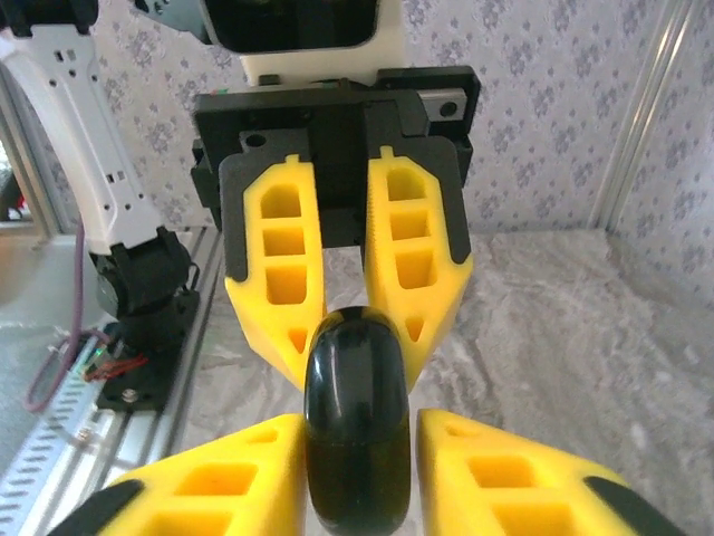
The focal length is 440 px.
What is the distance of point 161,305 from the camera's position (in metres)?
0.482

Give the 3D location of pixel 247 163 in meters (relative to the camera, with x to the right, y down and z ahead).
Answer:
(-0.031, -0.030, 0.123)

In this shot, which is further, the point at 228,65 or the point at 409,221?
the point at 228,65

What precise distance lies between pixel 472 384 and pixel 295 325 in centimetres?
42.2

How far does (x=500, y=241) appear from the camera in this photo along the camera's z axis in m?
0.778

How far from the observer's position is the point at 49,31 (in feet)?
1.132

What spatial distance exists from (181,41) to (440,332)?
0.681 meters

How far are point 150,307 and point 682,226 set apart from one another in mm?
793

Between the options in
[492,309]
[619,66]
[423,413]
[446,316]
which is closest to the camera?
[423,413]

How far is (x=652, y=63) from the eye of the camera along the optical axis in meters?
0.713

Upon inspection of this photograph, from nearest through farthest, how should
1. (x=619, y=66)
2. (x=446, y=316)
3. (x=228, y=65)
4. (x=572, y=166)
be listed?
(x=446, y=316)
(x=228, y=65)
(x=619, y=66)
(x=572, y=166)

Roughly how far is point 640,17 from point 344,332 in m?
0.849

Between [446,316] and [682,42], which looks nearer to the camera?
[446,316]

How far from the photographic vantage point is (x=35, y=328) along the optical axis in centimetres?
54.1

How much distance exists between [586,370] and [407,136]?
0.488 metres

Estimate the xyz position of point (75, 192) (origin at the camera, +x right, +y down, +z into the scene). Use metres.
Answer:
(-0.267, -0.071, 0.407)

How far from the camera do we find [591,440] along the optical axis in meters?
0.430

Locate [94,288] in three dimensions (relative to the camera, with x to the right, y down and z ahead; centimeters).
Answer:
(-38.0, 2.9, 62.1)

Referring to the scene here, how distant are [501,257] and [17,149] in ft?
2.561

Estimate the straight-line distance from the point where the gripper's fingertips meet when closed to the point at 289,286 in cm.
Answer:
4.3

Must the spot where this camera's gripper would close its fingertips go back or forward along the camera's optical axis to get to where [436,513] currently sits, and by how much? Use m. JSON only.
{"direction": "back", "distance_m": 0.022}

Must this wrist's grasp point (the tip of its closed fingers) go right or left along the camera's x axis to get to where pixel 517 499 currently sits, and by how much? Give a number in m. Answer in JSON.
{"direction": "right", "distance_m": 0.020}

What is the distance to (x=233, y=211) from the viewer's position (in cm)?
11.8

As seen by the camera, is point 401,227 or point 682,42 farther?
point 682,42

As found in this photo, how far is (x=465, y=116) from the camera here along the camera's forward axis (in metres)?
0.153

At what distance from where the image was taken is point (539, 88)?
0.724 m

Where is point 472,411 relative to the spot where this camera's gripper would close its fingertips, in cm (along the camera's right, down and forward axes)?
(11.9, 11.5, 36.5)
